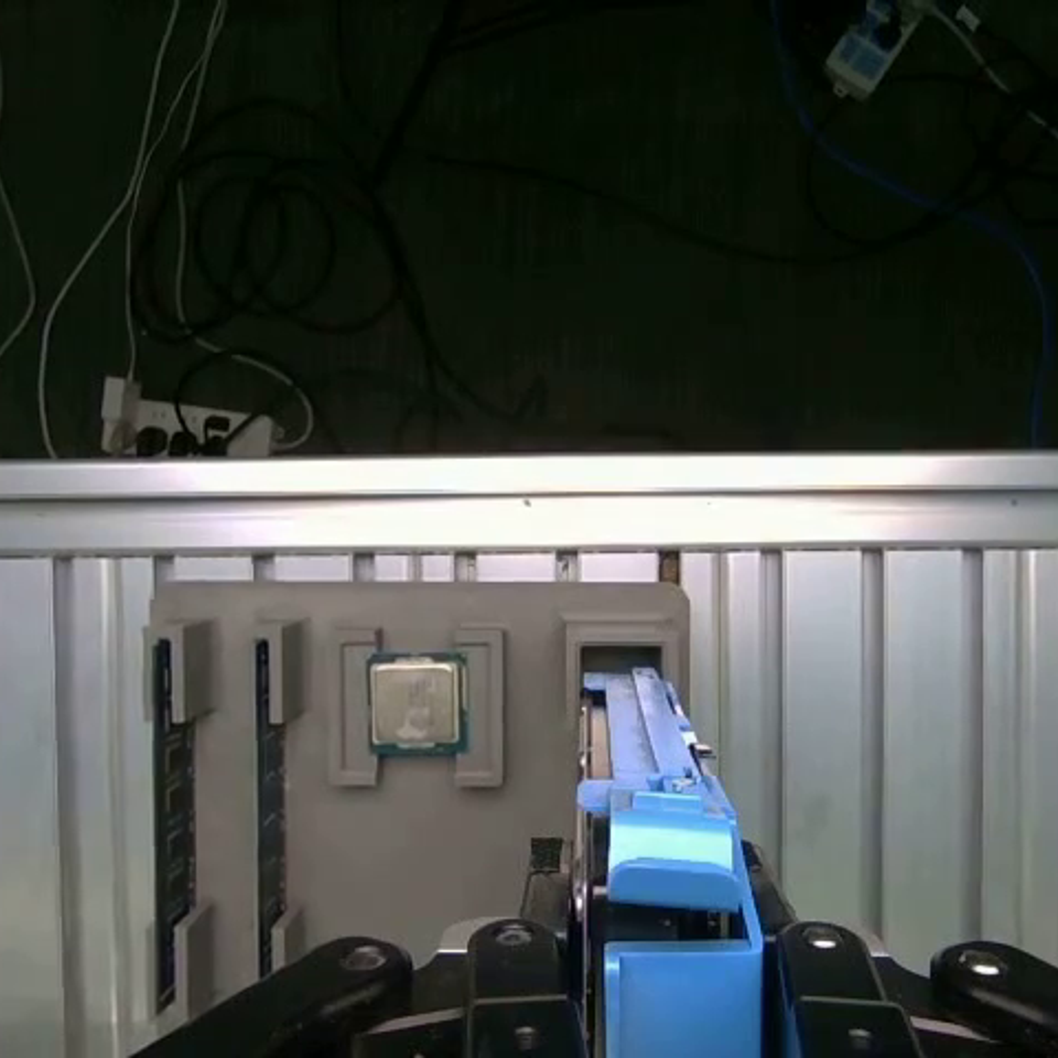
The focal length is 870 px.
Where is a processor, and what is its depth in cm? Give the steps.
Location: (413, 706)
Endpoints: (415, 656), (418, 755)
Span in pixels = √((418 - 415)² + (755 - 656)²) = 99 px
Physical span ≈ 3.7 cm
Depth = focal length × physical span / span in pixels = 870 × 3.7 / 99 = 32.5 cm
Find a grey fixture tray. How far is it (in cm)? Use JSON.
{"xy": [519, 814], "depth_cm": 33.4}
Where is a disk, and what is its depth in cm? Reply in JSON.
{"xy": [664, 847], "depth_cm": 12.3}
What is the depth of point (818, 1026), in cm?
9.2
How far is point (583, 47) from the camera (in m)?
1.16
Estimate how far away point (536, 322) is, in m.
1.17
